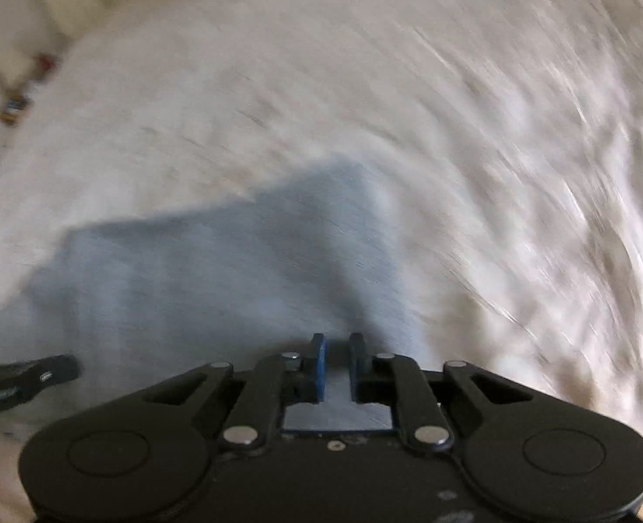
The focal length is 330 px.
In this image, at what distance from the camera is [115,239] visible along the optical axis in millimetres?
267

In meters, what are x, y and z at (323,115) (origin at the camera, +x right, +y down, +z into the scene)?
(0.001, -0.129, 0.271)

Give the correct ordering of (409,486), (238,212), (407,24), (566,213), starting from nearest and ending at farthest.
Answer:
(409,486)
(566,213)
(238,212)
(407,24)

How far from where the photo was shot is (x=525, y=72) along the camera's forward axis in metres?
0.23

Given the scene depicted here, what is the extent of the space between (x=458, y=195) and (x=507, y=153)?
0.199 feet

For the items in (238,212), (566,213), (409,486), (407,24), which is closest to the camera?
(409,486)

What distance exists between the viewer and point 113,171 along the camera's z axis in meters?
0.34

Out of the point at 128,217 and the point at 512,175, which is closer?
the point at 512,175

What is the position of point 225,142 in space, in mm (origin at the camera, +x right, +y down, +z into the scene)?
(-93, -114, 293)

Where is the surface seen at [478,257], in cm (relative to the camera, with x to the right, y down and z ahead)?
(9.1, -0.3, 17.6)

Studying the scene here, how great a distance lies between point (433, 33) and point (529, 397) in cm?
37.1

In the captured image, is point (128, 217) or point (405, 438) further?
point (128, 217)

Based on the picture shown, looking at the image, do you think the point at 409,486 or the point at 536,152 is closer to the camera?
the point at 409,486

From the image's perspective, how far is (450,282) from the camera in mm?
175

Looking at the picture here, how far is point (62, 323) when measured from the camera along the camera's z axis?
0.26 metres

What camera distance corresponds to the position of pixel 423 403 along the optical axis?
0.224ft

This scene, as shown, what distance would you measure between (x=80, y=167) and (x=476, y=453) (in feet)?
1.80

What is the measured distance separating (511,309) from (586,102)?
225 millimetres

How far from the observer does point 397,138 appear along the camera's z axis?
0.24 m

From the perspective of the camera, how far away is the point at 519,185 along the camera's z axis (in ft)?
0.61

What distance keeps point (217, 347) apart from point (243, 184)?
0.13 meters

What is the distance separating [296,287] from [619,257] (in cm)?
21.1

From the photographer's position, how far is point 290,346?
185 mm
